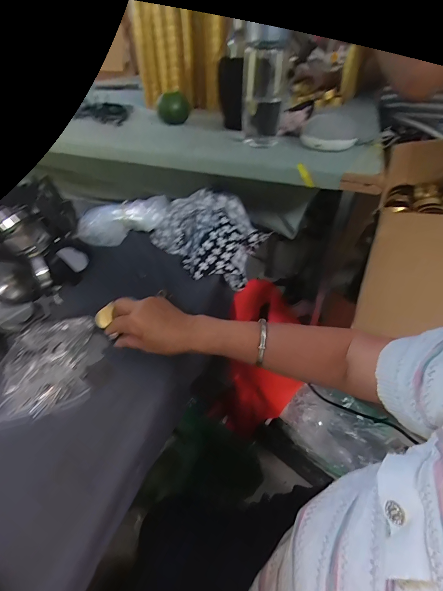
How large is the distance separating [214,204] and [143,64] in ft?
1.72

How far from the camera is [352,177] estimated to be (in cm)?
45.1

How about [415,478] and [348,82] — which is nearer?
[415,478]

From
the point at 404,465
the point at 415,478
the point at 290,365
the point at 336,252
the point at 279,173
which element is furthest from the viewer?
the point at 336,252

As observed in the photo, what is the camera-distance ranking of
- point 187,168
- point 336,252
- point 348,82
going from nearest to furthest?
point 187,168, point 348,82, point 336,252

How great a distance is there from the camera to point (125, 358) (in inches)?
16.87

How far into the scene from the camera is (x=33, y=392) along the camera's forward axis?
379 millimetres

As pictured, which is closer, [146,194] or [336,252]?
[146,194]

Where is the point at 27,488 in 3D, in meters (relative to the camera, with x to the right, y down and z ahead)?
(-0.197, 0.195, 0.309)

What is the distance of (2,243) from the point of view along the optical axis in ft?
1.66

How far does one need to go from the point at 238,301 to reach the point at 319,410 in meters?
0.38

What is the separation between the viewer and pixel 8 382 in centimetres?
38.4

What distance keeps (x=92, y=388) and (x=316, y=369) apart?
11.15 inches

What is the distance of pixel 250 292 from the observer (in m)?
0.92

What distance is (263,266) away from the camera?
1.06 m

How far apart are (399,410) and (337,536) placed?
0.12 meters

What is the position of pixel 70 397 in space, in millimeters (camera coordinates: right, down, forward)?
(-188, 127, 377)

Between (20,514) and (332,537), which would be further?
(20,514)

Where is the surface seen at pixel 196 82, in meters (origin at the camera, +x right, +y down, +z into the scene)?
(-0.070, -0.591, 0.844)

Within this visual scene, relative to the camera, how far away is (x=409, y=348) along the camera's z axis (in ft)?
0.92

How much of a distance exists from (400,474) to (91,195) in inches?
36.15

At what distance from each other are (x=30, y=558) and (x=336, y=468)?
1.928 ft

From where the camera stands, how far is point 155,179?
0.63m
